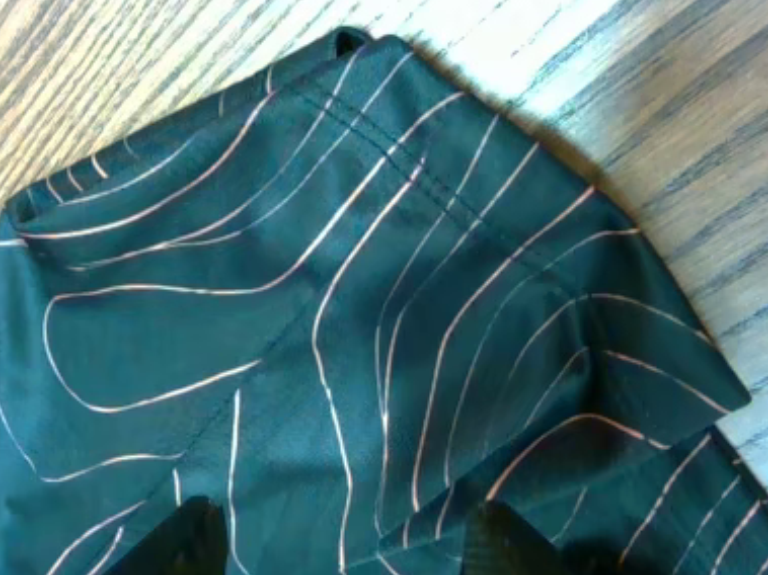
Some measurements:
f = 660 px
Could you estimate how far the fabric at pixel column 319, row 316 is from the camera?
(A) 15.2 centimetres
(B) 76.0 centimetres
(C) 26.0 centimetres
(D) 44.4 centimetres
Answer:
A
For the fabric at pixel column 319, row 316, give the up-or-down offset from the gripper's boresight in the wrist image.
Answer:
0.3 centimetres up
